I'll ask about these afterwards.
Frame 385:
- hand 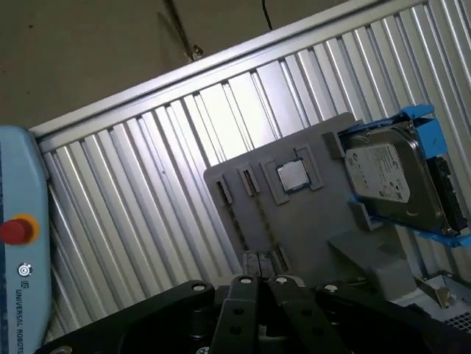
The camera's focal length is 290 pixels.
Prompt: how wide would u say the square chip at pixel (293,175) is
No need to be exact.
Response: 3cm

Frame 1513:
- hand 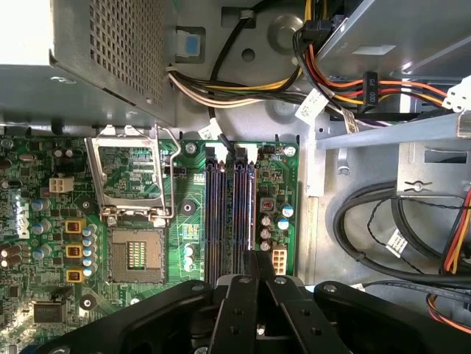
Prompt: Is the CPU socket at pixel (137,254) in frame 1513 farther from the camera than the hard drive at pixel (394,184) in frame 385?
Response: No

